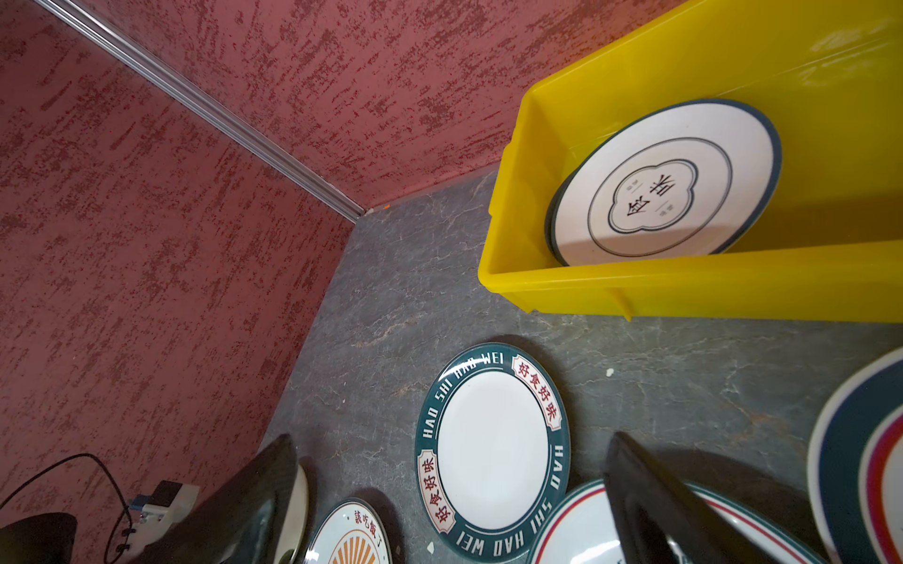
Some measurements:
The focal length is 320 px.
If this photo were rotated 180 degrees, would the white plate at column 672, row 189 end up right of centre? no
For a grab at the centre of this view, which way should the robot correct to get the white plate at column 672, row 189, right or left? right
